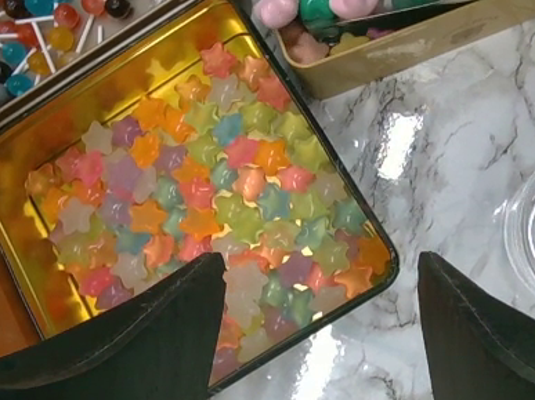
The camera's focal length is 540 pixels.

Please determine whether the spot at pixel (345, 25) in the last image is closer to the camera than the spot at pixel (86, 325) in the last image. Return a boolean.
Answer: False
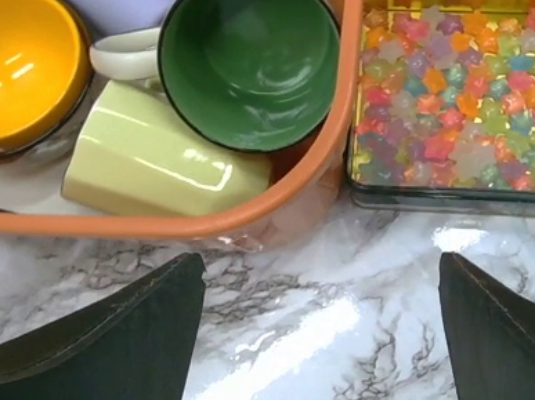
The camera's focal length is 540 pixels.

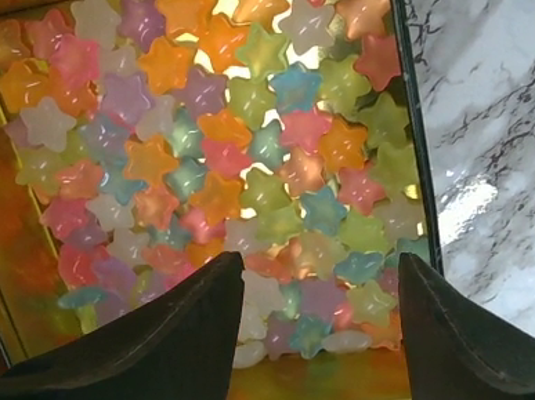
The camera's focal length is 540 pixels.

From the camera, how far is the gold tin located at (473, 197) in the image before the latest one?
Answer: 34.1 cm, roughly.
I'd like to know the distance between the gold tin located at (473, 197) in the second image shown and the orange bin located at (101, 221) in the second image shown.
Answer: About 22.7 cm.
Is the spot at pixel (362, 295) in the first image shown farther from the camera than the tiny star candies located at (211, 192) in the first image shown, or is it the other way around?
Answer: I'd go with the tiny star candies located at (211, 192) in the first image shown.
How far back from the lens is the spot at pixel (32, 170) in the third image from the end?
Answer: Looks like 34.2 cm.
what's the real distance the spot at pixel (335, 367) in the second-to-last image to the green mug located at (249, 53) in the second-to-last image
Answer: approx 23.0 cm
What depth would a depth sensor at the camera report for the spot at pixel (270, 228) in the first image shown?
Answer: 30.0 cm or so.
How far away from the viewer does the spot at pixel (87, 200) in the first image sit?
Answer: It's about 32.8 cm away.
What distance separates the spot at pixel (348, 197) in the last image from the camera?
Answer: Somewhere near 21.7 cm.
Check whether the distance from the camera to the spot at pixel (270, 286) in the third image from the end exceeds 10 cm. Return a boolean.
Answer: True
